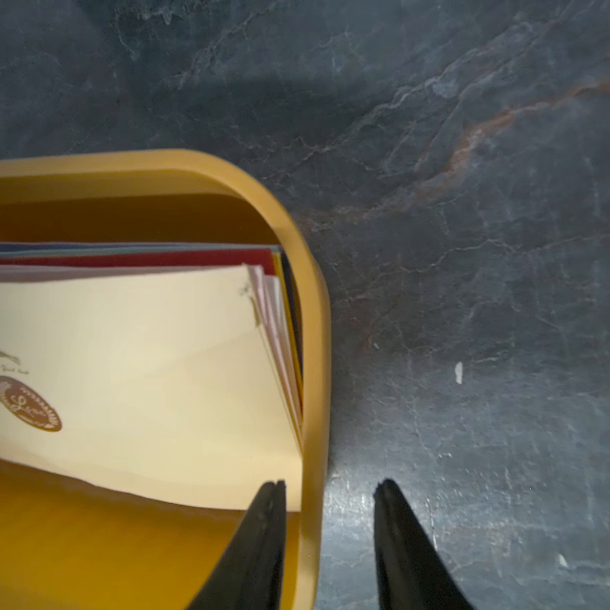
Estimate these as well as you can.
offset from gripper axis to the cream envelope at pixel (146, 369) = 6.1cm left, 2.0cm up
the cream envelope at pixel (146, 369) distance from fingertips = 7.0cm
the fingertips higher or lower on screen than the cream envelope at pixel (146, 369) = lower
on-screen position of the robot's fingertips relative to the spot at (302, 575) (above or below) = above
